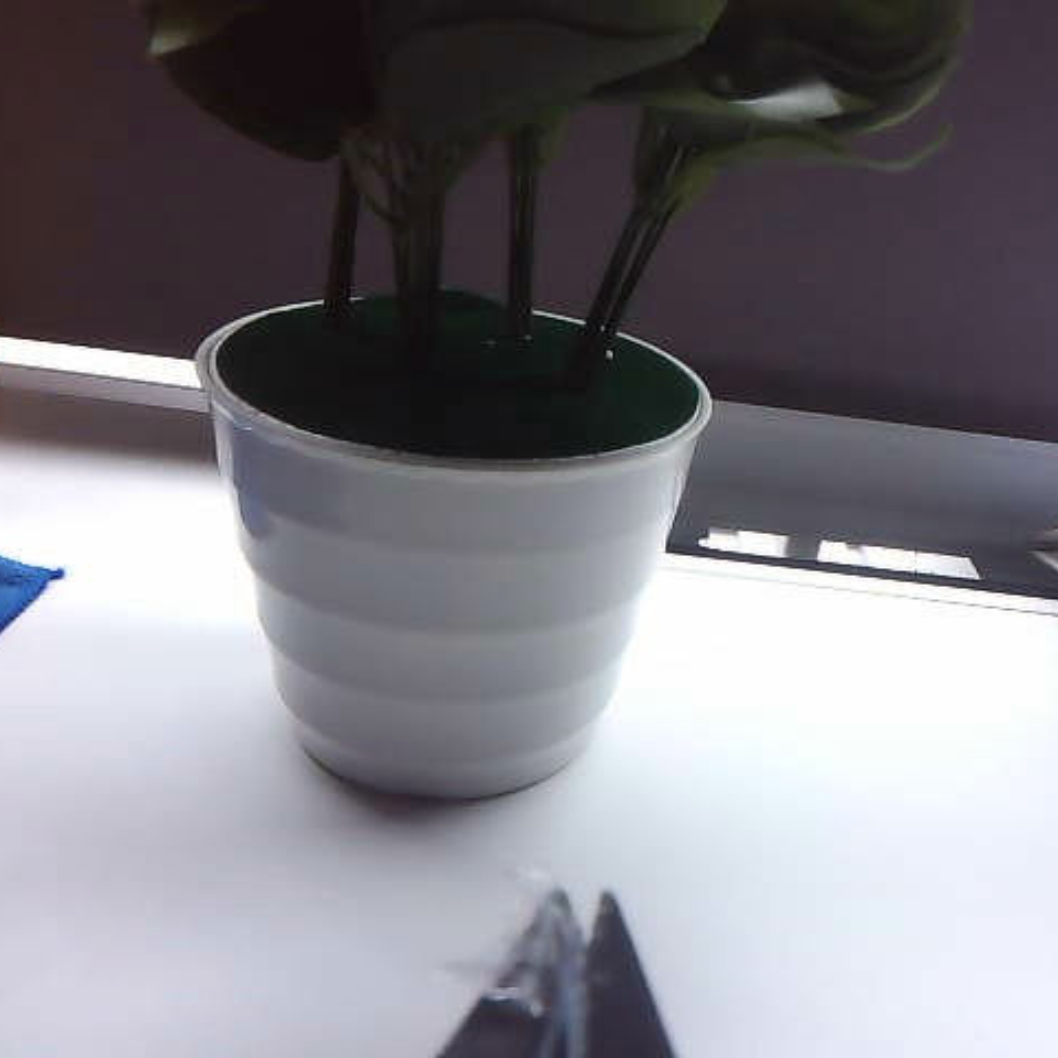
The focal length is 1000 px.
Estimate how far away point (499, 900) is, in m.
0.30
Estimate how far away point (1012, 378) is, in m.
0.61
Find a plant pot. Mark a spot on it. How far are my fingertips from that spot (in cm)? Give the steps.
Where the fingertips would meet: at (577, 932), depth ≈ 9.5 cm
Plant pot: at (448, 596), depth ≈ 28.9 cm
Ahead = object depth − fingertip depth = 28.9 − 9.5 = 19.4 cm
Right of the fingertips ≈ -5.6 cm
Down from the fingertips ≈ -1.9 cm
Straight-line distance = √(ahead² + right² + down²) = √(19.4² + (-5.6)² + (-1.9)²) = 20.3 cm
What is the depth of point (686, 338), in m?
0.60
